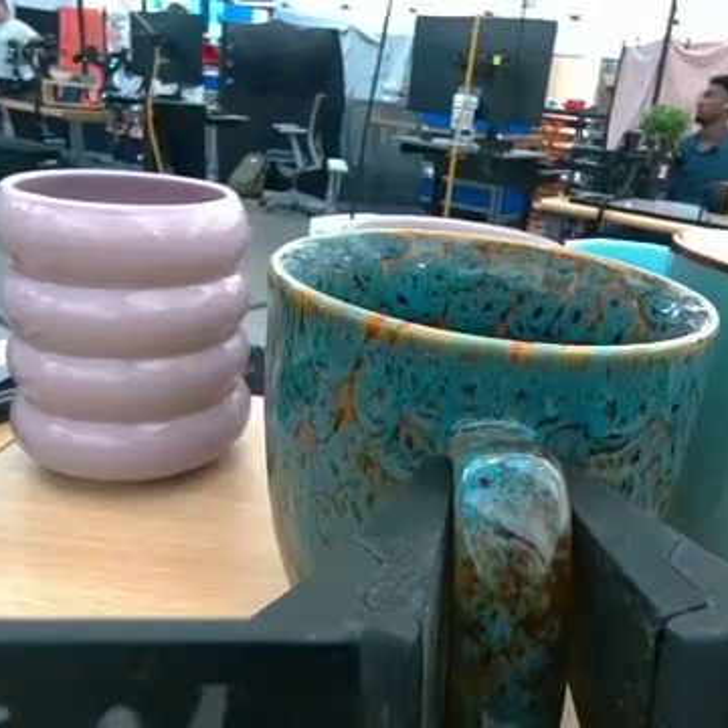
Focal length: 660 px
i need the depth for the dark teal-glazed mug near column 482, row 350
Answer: Close to 4.0 inches.
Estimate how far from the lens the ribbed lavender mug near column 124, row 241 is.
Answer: Around 8.5 inches.
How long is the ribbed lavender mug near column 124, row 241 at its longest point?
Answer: Roughly 4.8 inches at its longest.
